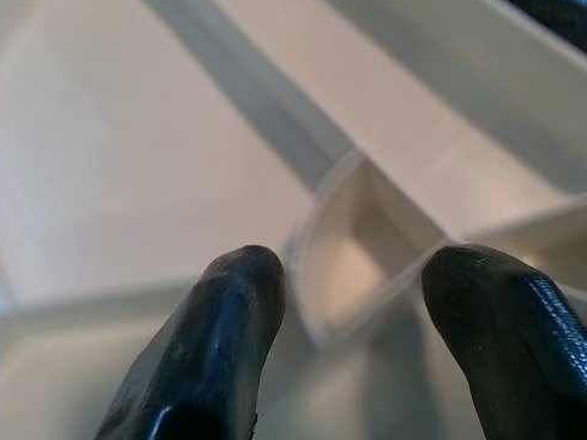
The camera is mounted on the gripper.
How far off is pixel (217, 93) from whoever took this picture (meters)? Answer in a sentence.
It's 0.157 m away.
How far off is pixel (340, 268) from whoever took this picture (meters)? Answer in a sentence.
It's 0.127 m away.
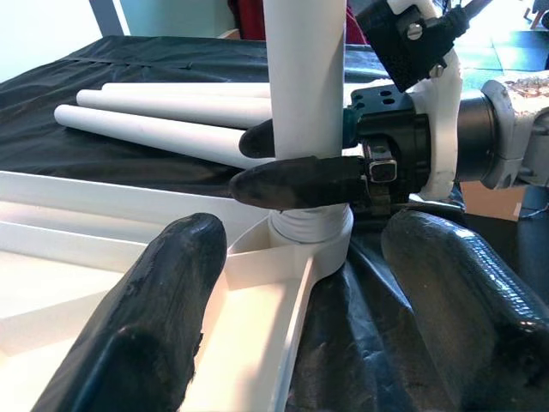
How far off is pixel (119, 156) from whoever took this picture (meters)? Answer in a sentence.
It's 0.372 m away.
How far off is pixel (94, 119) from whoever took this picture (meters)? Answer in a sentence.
It's 0.409 m away.
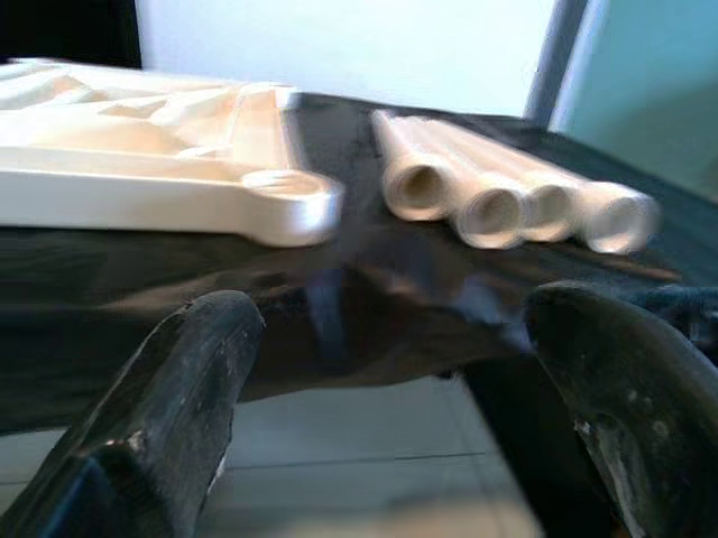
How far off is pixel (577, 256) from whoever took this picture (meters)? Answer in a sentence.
It's 0.291 m away.
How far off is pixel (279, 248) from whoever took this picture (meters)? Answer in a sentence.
It's 0.245 m away.
